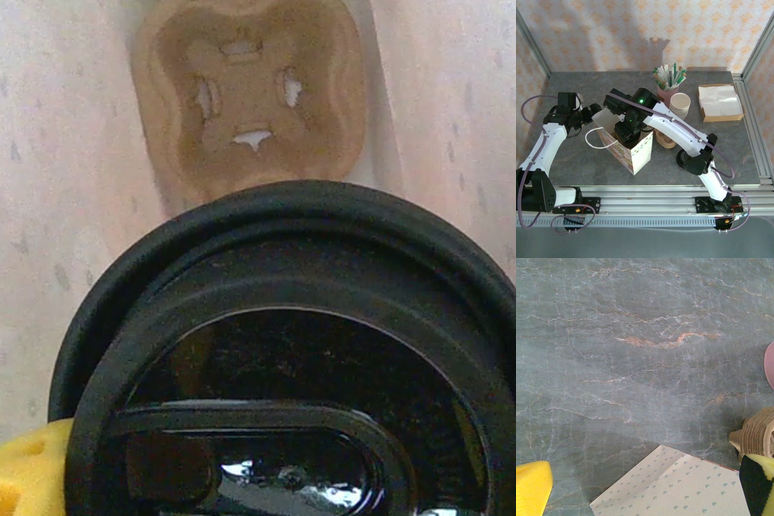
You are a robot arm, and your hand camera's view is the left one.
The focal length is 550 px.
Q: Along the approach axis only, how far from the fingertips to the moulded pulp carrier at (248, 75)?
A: 24.1 centimeters.
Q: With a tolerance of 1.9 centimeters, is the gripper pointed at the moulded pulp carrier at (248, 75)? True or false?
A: False.
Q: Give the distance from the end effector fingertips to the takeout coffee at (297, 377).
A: 2.3 centimeters.
